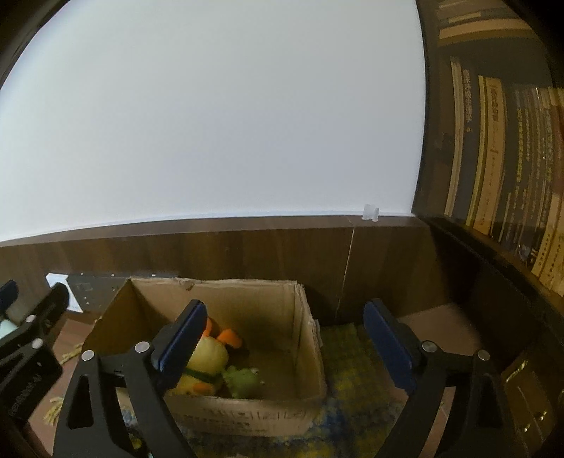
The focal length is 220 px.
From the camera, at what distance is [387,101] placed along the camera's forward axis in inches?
9.73

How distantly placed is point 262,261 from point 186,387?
19.4 centimetres

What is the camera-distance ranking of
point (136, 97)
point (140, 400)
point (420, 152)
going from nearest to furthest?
point (140, 400), point (136, 97), point (420, 152)

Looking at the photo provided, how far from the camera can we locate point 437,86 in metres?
0.217

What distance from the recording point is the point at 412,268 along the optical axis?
334 mm

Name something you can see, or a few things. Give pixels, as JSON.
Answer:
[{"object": "open cardboard box", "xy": [306, 338]}]

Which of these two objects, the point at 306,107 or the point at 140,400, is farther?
the point at 306,107

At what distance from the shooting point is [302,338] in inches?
9.00

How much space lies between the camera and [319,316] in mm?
351

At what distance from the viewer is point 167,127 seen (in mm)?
226

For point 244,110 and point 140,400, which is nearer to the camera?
point 140,400

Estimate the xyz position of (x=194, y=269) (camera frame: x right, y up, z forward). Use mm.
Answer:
(-123, -37, 277)

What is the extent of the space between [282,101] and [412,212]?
27.9cm

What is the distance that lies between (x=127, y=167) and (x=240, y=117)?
0.175m

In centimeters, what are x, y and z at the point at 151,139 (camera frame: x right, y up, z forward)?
(-17.9, 13.8, 22.8)

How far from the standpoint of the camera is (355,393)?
24.7cm

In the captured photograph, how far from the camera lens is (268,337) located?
0.295 meters

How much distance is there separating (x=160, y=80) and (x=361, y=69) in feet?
0.900
